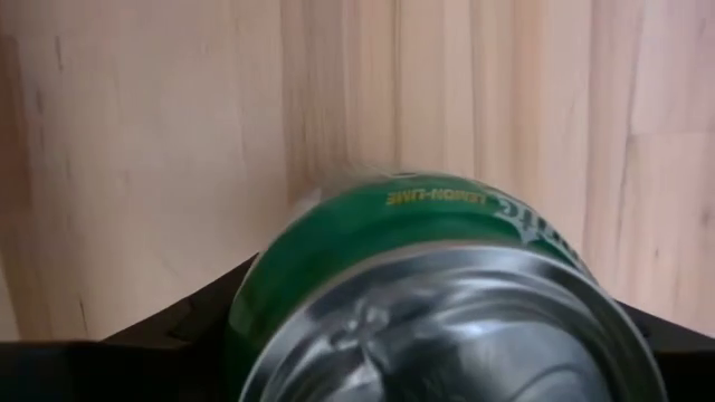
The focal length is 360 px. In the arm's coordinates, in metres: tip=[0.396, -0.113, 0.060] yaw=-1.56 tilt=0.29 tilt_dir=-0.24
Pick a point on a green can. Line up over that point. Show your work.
Green can: pixel (430, 292)
Where the gripper would land: (390, 264)
Offset right in the picture ≈ -0.004 m
Offset up in the picture ≈ 0.010 m (measured parallel to the ground, though from here the point appears below the landing spot)
Picture right, in the arm's axes = (cos(yaw), sin(yaw)) = (cos(-1.56), sin(-1.56)) = (0.011, -1.000)
Picture up, in the arm's axes = (-sin(yaw), cos(yaw)) = (1.000, 0.011)
Move = offset right × picture right + offset up × picture up = -0.004 × (0.011, -1.000) + 0.010 × (1.000, 0.011) = (0.010, 0.004) m
Target = tip + move = (0.396, -0.113) + (0.010, 0.004) = (0.406, -0.109) m
Length of the move = √(0.010² + 0.004²) = 0.011 m
Lined up before the move (within 0.02 m)? 0.011 < 0.02, so yes
